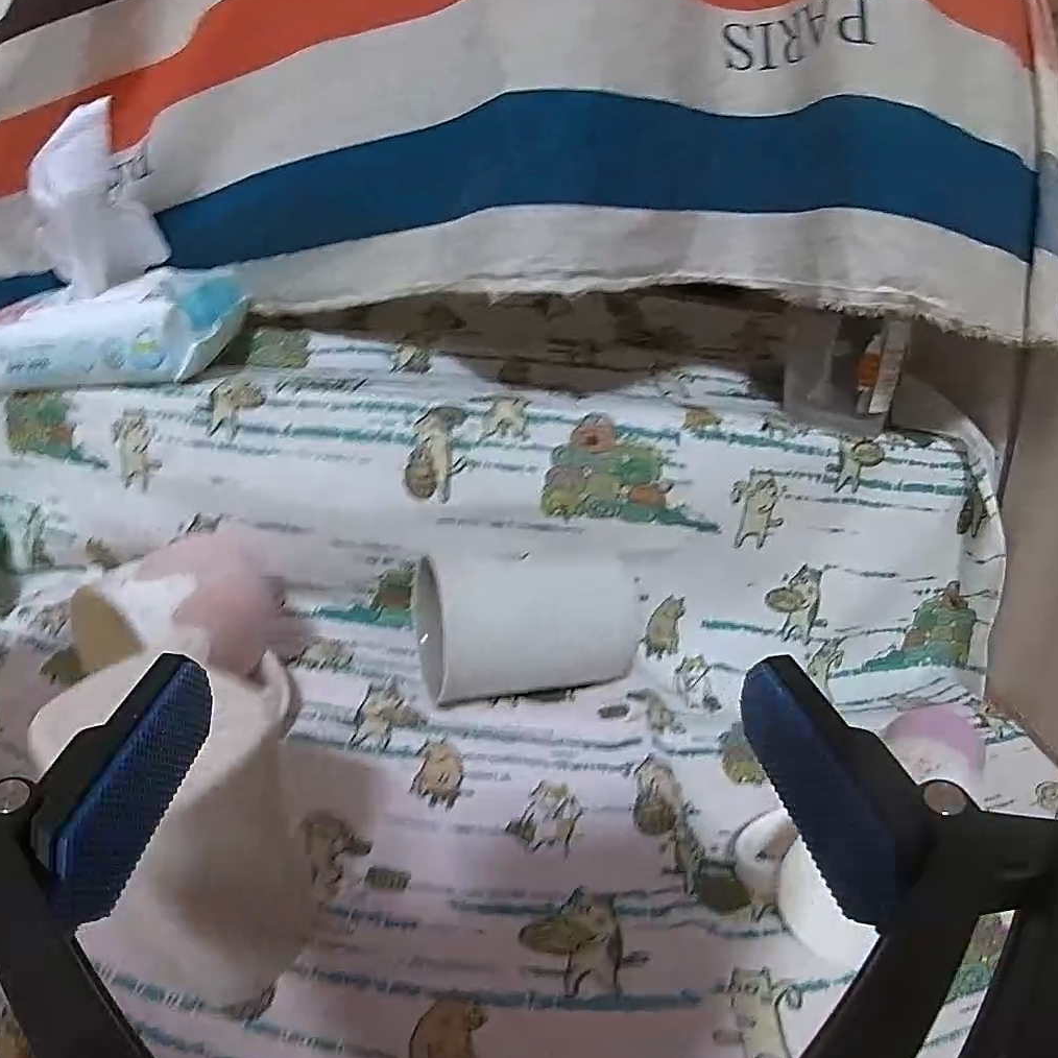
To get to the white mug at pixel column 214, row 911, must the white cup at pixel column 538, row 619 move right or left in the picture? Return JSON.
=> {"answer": "left"}
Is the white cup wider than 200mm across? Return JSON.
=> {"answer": false}
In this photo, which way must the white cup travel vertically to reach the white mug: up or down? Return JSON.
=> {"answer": "down"}
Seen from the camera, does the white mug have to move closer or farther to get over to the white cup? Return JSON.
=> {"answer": "farther"}
